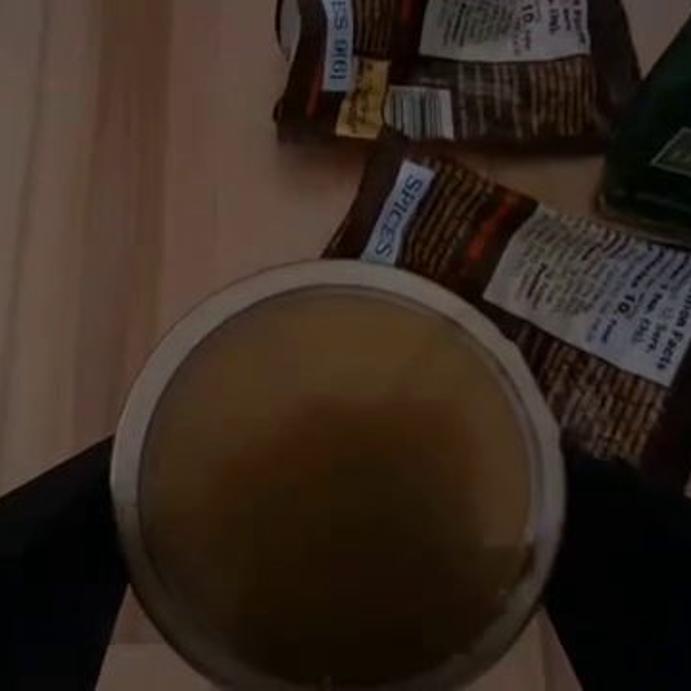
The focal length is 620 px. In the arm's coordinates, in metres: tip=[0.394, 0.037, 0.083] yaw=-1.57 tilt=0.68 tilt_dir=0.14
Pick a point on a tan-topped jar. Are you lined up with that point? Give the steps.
Tan-topped jar: at (338, 476)
Where the gripper would land if lowered vertically: (330, 459)
Gap right in the image ~ 0.002 m
Gap up in the image ~ -0.006 m
Image right, in the arm's axes = (cos(yaw), sin(yaw)) = (cos(-1.57), sin(-1.57)) = (0.001, -1.000)
Image up, in the arm's axes = (-sin(yaw), cos(yaw)) = (1.000, 0.001)
Move = gap right * image right + gap up * image up = 0.002 * (0.001, -1.000) + (-0.006) * (1.000, 0.001) = (-0.006, -0.002) m
Goal = tip + move = (0.394, 0.037) + (-0.006, -0.002) = (0.388, 0.035) m
Length of the move = sqrt((-0.006)**2 + (-0.002)**2) = 0.006 m
Lined up (within 0.02 m)? 0.006 < 0.02, so yes
